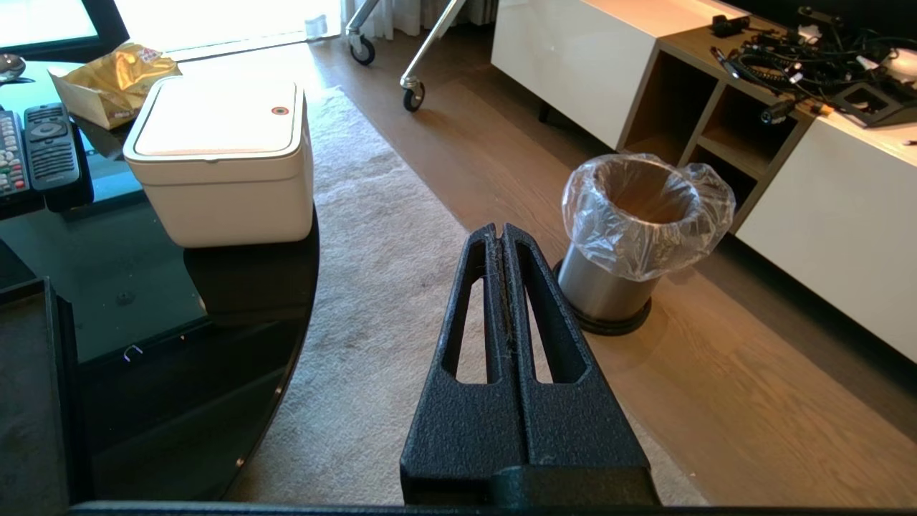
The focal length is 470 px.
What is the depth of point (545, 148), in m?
1.477
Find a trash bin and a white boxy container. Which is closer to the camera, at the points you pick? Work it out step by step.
Trash bin: pixel (619, 213), depth ~ 78.6 cm
White boxy container: pixel (218, 145), depth ~ 41.5 cm
Comparison: 41.5 < 78.6
Closer to the camera: white boxy container
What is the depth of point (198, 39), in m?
1.829
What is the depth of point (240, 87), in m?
0.480
